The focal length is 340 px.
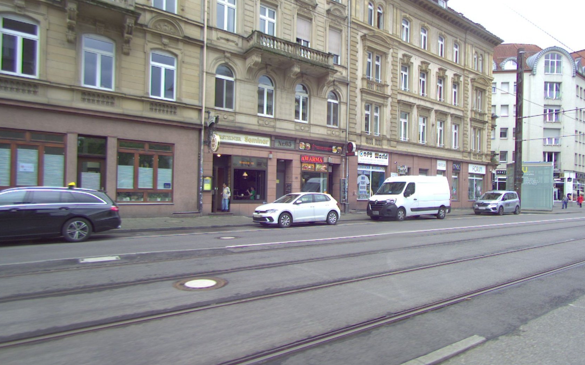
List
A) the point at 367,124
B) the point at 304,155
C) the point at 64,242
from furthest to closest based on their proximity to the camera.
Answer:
the point at 367,124, the point at 304,155, the point at 64,242

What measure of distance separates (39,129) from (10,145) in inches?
41.8

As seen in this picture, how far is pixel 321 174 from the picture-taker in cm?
2169

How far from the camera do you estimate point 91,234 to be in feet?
34.8

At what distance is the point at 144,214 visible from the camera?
1554cm

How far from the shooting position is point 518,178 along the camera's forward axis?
27.8 meters

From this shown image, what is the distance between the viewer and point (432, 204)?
19.4m

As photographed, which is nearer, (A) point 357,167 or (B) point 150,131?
(B) point 150,131

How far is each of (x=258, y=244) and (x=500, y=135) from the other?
46.7 m

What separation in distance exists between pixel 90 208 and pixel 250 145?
9.69m

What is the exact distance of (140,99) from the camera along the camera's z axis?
50.6 feet

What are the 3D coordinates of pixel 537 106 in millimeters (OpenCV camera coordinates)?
(31896, -9522, 43656)

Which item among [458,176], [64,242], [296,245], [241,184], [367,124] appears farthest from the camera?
[458,176]

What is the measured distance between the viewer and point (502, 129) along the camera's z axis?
45050 mm

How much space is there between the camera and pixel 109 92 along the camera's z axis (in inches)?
580

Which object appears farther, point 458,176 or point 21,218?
point 458,176

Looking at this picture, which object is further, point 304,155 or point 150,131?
point 304,155

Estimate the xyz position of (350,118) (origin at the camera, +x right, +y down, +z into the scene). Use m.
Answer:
(3.76, -4.00, 22.33)

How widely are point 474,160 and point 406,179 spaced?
16438 mm

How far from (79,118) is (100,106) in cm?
95

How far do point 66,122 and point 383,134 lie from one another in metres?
18.3

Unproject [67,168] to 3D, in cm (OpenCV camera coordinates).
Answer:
(-884, -53, 1391)

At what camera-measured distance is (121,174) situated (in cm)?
1516
